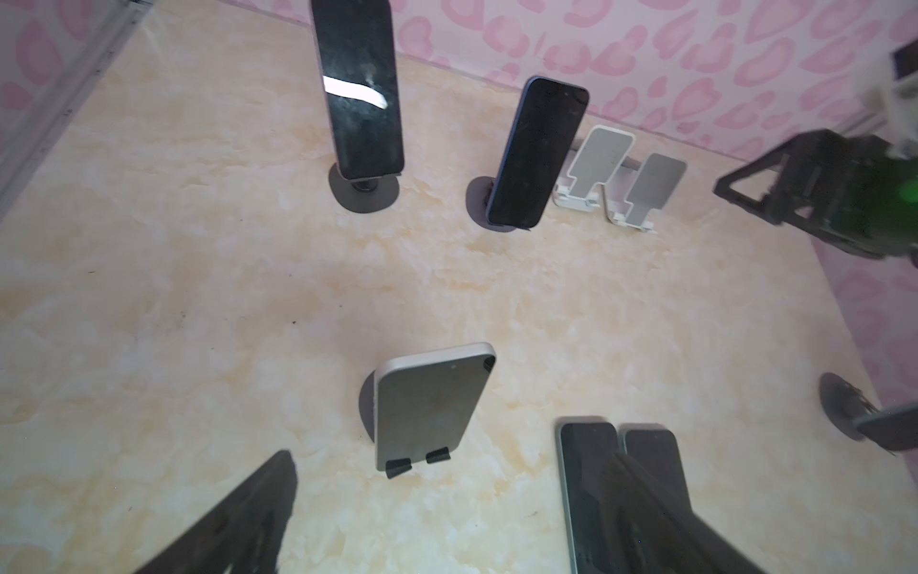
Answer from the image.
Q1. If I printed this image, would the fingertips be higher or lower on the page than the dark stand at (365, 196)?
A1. lower

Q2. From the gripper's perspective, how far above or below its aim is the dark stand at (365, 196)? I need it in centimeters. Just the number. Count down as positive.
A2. -0.4

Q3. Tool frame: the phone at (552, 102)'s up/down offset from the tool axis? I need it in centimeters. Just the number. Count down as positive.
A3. -9.8

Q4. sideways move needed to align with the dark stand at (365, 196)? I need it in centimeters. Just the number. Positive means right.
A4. -9.5

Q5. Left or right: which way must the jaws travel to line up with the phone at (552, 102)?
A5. right

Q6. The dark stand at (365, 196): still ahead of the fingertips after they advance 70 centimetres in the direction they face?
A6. no

